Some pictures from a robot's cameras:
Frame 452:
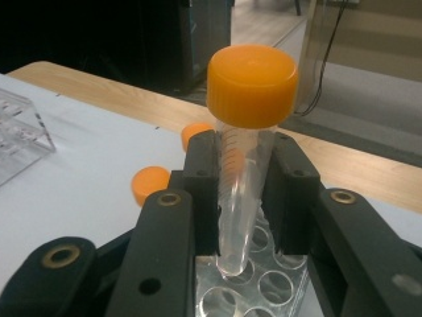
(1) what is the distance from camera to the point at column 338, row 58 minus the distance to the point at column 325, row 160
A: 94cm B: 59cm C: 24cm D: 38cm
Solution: A
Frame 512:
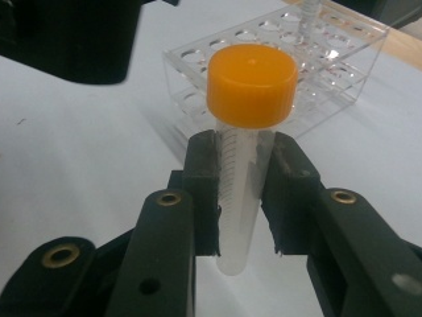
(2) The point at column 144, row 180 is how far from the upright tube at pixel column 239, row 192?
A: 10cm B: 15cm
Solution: B
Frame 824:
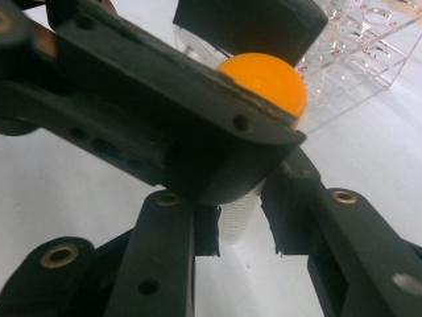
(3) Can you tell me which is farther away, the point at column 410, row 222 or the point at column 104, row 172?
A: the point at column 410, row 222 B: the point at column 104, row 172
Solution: B
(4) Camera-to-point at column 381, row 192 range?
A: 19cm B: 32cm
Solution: A
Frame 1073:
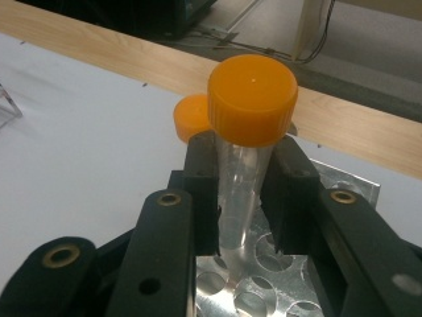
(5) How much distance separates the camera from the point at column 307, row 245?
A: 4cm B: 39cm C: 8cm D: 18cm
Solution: C
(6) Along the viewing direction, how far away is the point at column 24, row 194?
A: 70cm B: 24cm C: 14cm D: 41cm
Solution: B
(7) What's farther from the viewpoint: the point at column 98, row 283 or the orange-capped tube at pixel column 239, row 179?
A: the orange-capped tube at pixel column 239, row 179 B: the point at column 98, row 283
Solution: A
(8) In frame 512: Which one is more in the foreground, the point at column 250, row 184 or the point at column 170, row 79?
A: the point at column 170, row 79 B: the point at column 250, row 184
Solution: B
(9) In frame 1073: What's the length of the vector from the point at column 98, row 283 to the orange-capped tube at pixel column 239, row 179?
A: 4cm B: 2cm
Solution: A
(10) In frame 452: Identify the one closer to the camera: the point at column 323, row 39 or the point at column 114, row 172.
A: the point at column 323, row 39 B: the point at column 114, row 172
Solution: B
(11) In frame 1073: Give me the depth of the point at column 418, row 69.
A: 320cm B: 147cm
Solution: B
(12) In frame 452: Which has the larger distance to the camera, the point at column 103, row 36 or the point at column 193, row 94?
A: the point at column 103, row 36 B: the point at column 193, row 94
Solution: B
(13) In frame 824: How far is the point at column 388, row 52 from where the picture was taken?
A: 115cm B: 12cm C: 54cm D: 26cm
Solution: D
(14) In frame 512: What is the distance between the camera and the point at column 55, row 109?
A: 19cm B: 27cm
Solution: B
